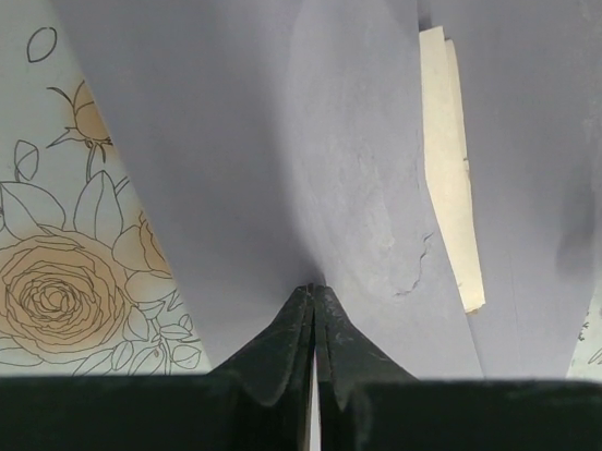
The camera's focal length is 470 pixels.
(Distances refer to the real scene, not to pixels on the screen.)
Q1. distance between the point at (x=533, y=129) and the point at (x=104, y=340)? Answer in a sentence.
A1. As the crow flies, the point at (x=533, y=129) to the point at (x=104, y=340) is 152 millimeters.

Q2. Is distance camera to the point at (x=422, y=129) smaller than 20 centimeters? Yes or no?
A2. Yes.

